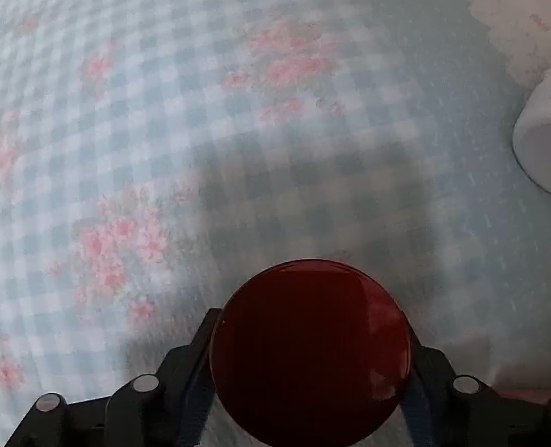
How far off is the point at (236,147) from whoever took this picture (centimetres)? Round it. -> 14
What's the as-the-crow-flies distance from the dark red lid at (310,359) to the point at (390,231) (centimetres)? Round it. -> 6
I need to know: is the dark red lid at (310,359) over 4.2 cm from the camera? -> yep
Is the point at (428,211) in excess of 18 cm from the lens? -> nope
